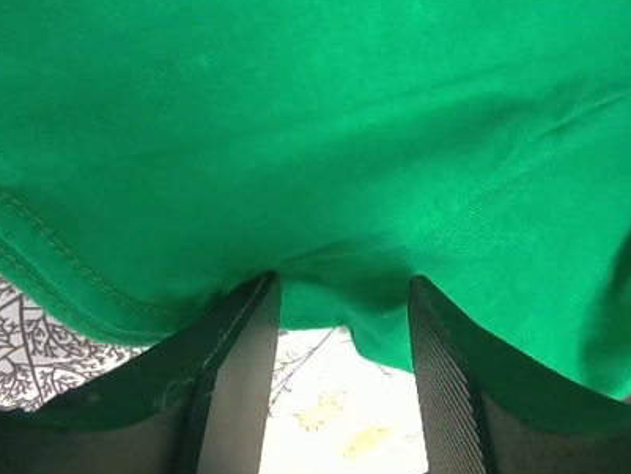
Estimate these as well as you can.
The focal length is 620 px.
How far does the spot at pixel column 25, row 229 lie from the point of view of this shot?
4.3 inches.
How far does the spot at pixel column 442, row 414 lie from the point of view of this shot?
3.6 inches.
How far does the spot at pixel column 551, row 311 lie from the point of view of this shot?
7.4 inches.
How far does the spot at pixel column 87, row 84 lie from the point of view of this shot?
3.9 inches.
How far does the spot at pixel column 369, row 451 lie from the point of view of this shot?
9.5 inches.
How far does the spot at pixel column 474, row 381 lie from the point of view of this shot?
3.2 inches.
